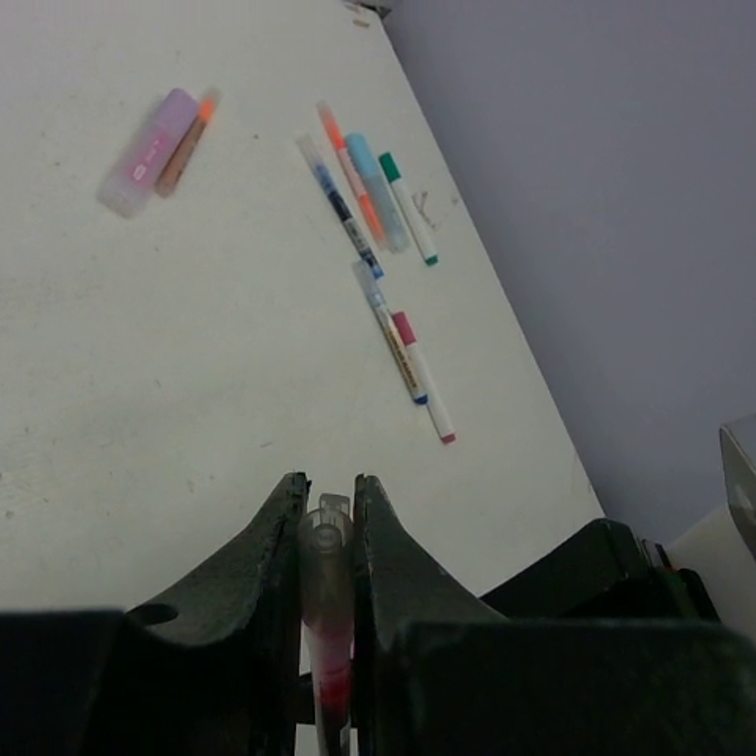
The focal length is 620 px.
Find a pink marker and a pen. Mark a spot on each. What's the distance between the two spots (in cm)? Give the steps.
Pink marker: at (129, 185), depth ≈ 39.1 cm
Pen: at (304, 140), depth ≈ 54.2 cm
Difference in the image plane ≈ 12.9 cm
Depth difference = 54.2 − 39.1 = 15.1 cm
Distance = √(difference in the image plane² + depth difference²) = √(12.9² + 15.1²) = 19.9 cm
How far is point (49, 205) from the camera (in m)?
0.359
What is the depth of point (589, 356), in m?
0.718
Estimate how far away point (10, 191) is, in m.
0.345
